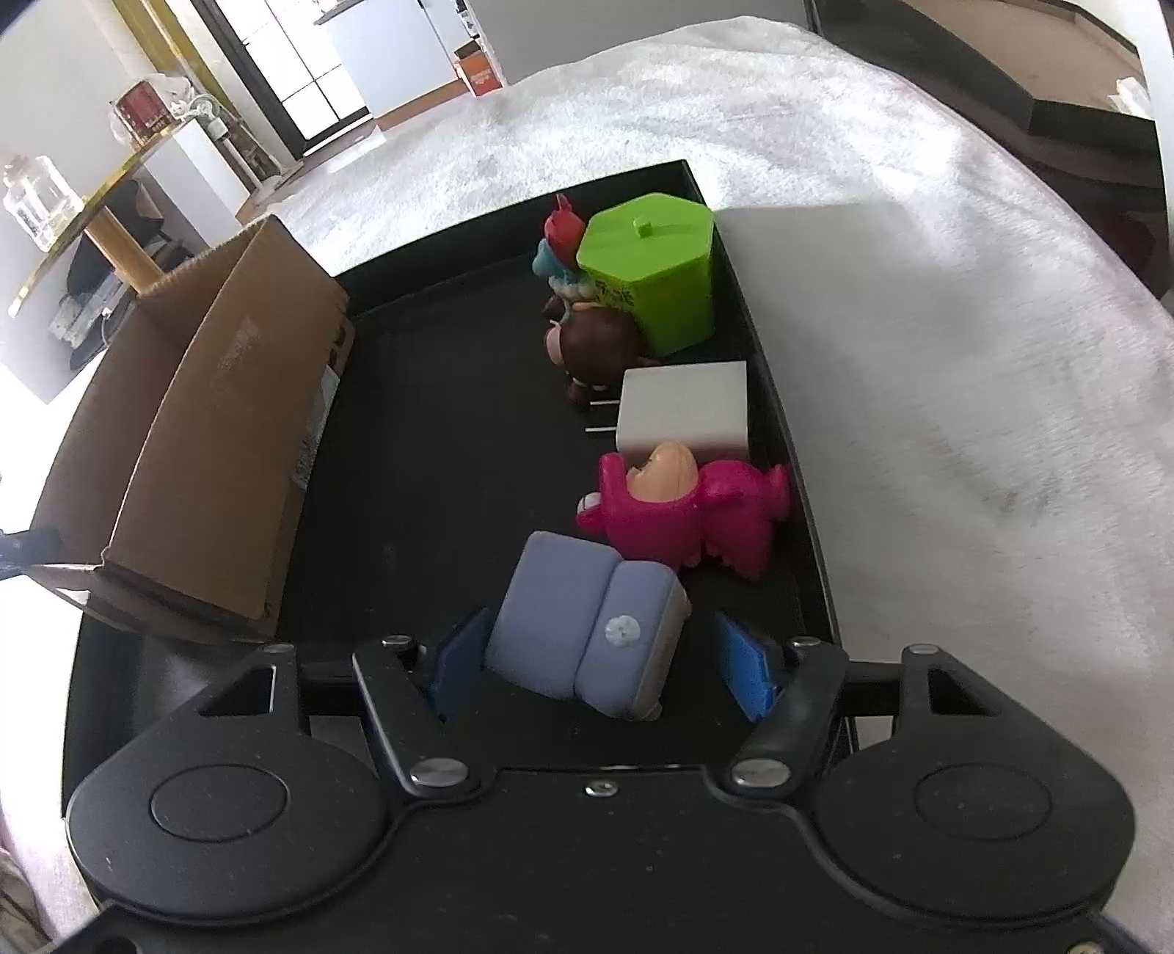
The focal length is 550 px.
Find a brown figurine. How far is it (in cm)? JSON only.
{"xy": [596, 343], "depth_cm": 19.9}
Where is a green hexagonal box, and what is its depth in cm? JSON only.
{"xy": [646, 249], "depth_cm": 18.8}
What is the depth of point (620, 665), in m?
0.125
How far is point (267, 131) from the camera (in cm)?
224.5
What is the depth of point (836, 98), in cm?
30.2
